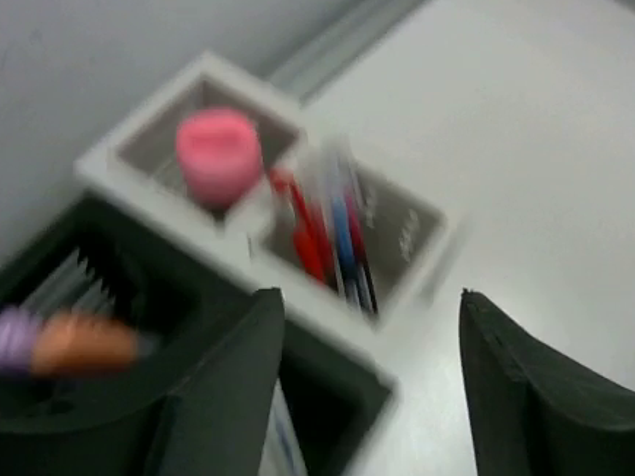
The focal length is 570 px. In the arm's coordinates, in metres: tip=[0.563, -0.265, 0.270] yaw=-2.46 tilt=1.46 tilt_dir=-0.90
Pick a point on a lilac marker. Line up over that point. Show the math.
Lilac marker: at (10, 340)
Spot straight below the gripper: (354, 430)
Error right in the image ~ -0.154 m
Error up in the image ~ 0.034 m
Image right, in the arm's axes = (cos(yaw), sin(yaw)) = (cos(-2.46), sin(-2.46)) = (-0.777, -0.630)
Image up, in the arm's axes = (-sin(yaw), cos(yaw)) = (0.630, -0.777)
Move = error right * image right + error up * image up = -0.154 * (-0.777, -0.630) + 0.034 * (0.630, -0.777) = (0.141, 0.071) m
New position = tip + move = (0.563, -0.265) + (0.141, 0.071) = (0.704, -0.194) m
Length of the move = sqrt(0.141**2 + 0.071**2) = 0.158 m
Lined up to begin with (within 0.02 m)? 0.158 >= 0.02, so no
